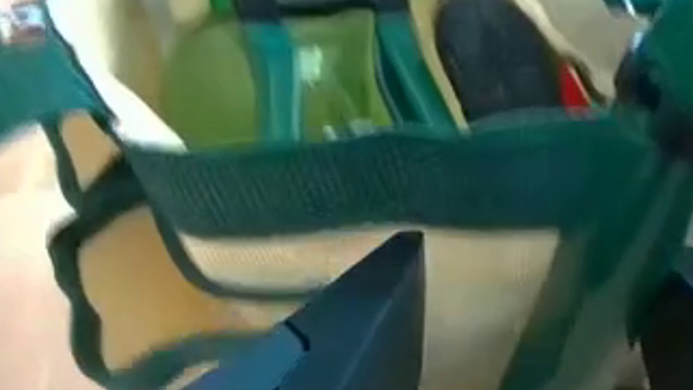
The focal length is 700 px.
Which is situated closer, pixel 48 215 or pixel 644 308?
pixel 644 308

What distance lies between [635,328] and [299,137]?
0.286 feet

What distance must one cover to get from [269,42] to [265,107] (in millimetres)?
21

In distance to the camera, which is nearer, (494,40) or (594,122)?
(594,122)

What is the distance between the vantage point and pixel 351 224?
0.099 meters

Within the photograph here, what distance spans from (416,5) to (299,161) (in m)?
0.095

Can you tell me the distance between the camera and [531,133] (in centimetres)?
8.3

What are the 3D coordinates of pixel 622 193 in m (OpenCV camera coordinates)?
(0.032, 0.000, 0.079)

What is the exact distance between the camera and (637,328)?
3.63 inches

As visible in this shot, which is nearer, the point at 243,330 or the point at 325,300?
the point at 325,300

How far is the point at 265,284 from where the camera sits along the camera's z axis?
109 millimetres

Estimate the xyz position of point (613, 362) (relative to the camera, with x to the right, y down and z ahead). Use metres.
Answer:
(0.038, 0.024, 0.096)

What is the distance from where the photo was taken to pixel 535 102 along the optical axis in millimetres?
141

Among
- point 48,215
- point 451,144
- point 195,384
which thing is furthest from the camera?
point 48,215

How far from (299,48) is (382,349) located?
111 mm

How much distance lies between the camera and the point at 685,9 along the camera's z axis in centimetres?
7.0

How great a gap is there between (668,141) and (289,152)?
49 mm

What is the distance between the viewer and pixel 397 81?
6.39 inches

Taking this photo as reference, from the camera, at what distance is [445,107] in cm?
15.4

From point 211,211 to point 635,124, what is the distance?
0.059m

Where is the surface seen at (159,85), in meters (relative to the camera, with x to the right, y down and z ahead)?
(-0.045, -0.027, 0.183)

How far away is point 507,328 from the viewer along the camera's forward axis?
10.0cm

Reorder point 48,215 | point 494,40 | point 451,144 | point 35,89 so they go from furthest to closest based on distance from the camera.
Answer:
point 48,215
point 494,40
point 35,89
point 451,144
